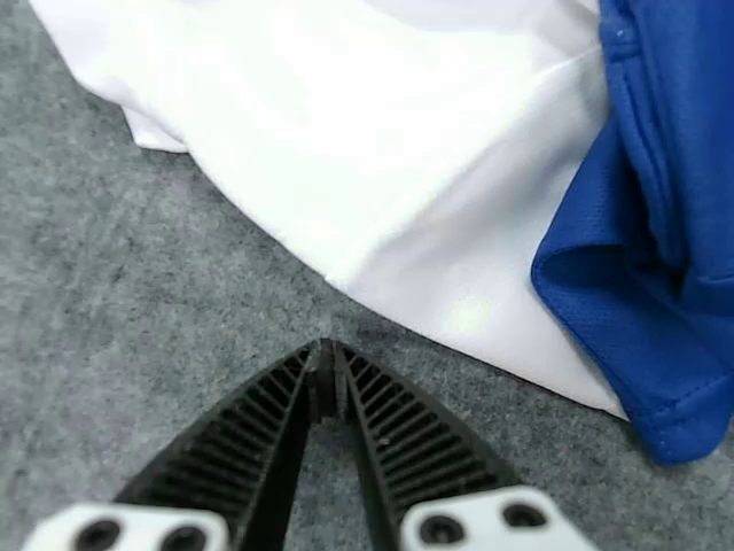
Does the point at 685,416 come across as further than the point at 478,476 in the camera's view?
Yes

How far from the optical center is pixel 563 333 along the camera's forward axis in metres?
0.142

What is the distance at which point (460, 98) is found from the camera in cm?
14.9

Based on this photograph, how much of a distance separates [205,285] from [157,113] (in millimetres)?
51

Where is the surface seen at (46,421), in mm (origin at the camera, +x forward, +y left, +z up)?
(138, 81, -40)

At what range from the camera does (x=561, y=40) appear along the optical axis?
153mm

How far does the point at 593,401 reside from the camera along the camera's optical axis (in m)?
0.141

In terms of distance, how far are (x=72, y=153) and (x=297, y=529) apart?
4.70 inches

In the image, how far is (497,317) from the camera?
0.142 metres

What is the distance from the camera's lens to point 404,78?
0.150 meters

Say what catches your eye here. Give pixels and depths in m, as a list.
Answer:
- white shirt [379, 150]: 0.147 m

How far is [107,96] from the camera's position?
0.147 metres

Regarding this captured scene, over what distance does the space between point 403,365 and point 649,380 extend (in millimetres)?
64

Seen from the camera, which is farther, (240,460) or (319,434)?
(319,434)

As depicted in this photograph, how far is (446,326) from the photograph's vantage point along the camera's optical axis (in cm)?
14.1

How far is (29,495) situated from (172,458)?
77mm

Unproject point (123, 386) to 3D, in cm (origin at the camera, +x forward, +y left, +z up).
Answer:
(14.0, 6.1, -3.1)
